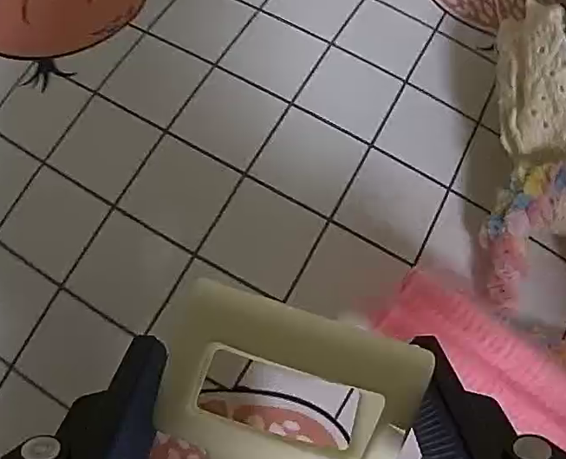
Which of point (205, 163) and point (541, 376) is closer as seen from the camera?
point (541, 376)

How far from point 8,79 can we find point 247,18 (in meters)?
0.088

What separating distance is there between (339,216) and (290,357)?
2.75 inches

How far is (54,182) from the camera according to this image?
0.156 m

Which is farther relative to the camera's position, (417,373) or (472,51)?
(472,51)

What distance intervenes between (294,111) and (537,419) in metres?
0.121

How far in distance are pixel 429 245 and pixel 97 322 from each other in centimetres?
10.2

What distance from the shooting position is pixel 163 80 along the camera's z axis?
0.169 m

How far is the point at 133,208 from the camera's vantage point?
0.156 metres

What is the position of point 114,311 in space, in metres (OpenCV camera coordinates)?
(-0.048, 0.024, 0.147)

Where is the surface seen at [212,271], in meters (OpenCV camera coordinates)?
(-0.020, 0.012, 0.153)

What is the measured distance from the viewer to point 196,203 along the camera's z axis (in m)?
0.158

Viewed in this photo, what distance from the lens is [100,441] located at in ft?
0.256

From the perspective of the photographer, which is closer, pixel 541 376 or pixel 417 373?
pixel 417 373

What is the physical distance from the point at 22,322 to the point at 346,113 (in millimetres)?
121

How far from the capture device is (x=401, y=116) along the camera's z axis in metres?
0.173

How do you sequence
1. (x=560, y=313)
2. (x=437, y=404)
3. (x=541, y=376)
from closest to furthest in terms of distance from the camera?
1. (x=437, y=404)
2. (x=541, y=376)
3. (x=560, y=313)

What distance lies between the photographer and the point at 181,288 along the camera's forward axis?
15.1 cm

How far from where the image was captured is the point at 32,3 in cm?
17.4

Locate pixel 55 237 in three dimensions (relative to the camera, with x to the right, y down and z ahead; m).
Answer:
(-0.069, 0.003, 0.151)

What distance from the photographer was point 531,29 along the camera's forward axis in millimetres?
147

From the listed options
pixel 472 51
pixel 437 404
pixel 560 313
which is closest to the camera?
pixel 437 404

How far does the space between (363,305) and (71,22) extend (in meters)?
0.141
